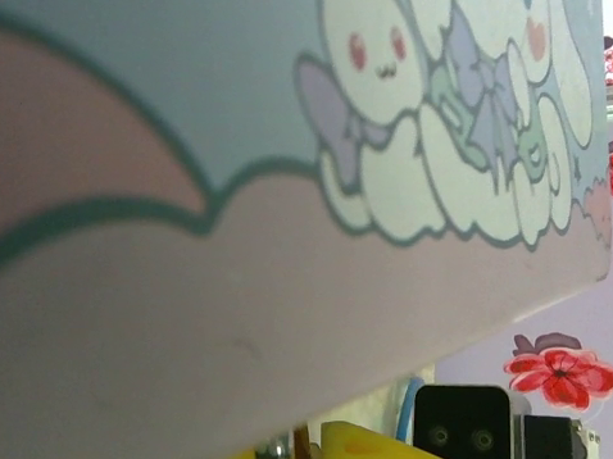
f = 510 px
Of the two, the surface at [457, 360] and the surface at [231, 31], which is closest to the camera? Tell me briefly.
Closer: the surface at [231, 31]

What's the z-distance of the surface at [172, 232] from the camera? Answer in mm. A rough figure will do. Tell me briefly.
41 mm or so.

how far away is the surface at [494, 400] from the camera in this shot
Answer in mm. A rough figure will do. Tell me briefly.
196 mm, roughly.

